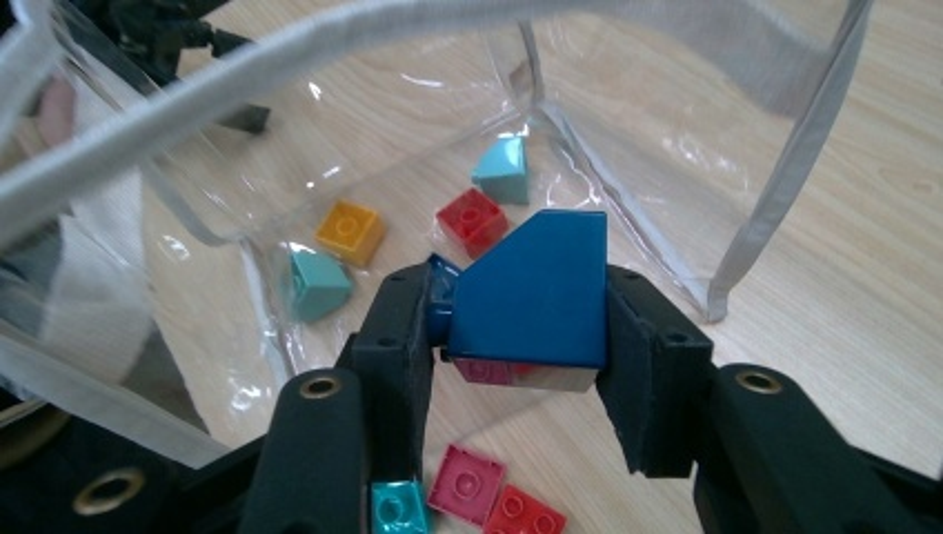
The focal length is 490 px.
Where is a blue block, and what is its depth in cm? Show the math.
Pixel: (499, 174)
Endpoints: (472, 173), (525, 169)
Apparent size = √((525 − 472)² + (173 − 169)²) = 53 px
True size ≈ 3.3 cm
Distance from the camera = focal length × true size ÷ apparent size = 490 × 3.3 ÷ 53 = 30.5 cm
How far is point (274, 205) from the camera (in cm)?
35.6
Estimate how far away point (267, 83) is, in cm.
11.2
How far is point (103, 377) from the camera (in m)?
0.129
